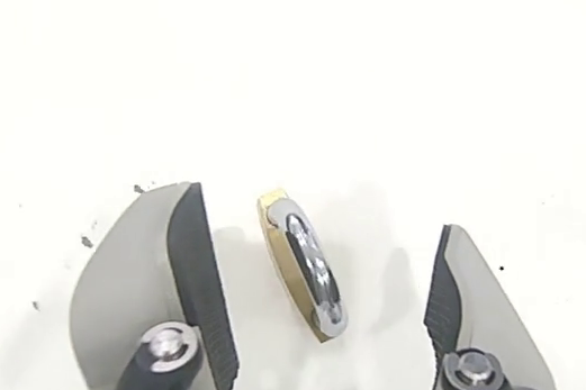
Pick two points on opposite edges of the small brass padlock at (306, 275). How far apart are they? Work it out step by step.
True size ~ 4.8 cm
Opposite edges: (271, 192), (333, 337)
Apparent size = sqrt((333 - 271)**2 + (337 - 192)**2) = 158 px
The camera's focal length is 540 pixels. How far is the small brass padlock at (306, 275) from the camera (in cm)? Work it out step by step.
Distance = focal length * true size / apparent size = 540 * 4.8 / 158 = 16.4 cm
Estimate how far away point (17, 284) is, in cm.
17.1
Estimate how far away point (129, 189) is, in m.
0.18
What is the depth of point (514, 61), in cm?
19.7
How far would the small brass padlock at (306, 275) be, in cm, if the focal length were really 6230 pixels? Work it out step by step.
Distance = focal length * true size / apparent size = 6230 * 4.8 / 158 = 189.3 cm
